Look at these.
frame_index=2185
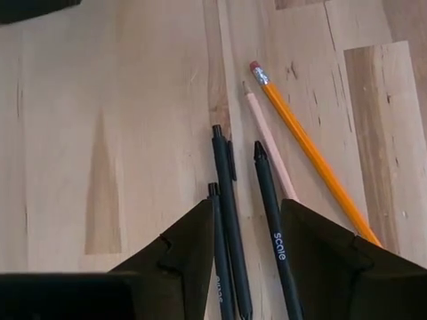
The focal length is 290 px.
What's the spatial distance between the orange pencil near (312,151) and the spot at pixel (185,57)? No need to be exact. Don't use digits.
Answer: five inches
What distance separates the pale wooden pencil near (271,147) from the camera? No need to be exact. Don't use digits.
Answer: eight inches
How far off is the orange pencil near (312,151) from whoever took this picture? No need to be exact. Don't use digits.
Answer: eight inches
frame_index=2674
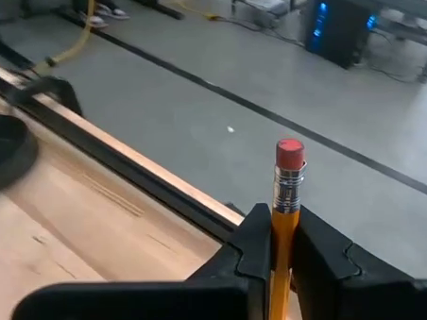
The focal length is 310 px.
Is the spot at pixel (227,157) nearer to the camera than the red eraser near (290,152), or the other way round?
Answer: the red eraser near (290,152)
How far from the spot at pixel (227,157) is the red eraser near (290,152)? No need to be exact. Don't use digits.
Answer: sixty-one inches
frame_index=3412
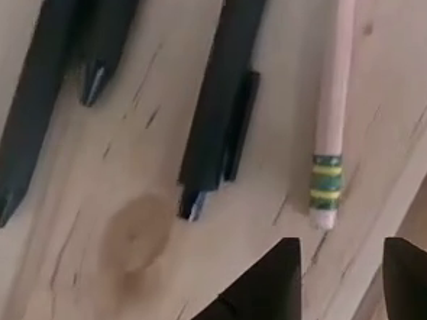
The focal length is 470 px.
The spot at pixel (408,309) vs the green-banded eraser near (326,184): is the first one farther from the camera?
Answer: no
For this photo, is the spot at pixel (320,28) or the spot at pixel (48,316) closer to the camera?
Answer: the spot at pixel (320,28)
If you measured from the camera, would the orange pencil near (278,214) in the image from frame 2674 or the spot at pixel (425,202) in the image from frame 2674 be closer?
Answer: the orange pencil near (278,214) in the image from frame 2674
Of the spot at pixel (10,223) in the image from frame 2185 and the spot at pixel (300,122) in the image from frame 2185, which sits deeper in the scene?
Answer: the spot at pixel (10,223) in the image from frame 2185
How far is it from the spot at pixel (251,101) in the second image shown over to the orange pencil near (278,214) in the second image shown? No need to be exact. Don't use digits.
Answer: seventy-eight inches
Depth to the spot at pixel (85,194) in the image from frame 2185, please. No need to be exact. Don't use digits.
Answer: nine inches
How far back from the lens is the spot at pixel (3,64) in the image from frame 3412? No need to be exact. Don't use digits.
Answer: six inches
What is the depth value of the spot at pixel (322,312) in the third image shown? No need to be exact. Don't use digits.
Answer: five inches
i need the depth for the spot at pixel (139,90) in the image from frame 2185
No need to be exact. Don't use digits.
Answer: nine inches
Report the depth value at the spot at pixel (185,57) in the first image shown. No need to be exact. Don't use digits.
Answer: nine inches
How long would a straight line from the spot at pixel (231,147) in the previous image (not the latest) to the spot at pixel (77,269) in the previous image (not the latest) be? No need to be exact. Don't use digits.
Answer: fifty-five inches
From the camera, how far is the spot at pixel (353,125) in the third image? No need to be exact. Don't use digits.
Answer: five inches
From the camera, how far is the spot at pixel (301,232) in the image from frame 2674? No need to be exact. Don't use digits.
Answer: three inches
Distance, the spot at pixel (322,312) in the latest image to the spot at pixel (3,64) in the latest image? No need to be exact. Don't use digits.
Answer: five inches
